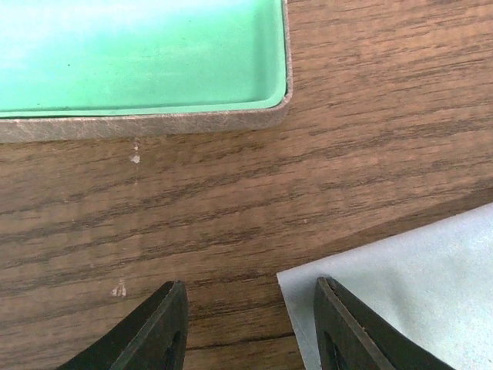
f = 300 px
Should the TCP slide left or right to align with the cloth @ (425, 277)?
right

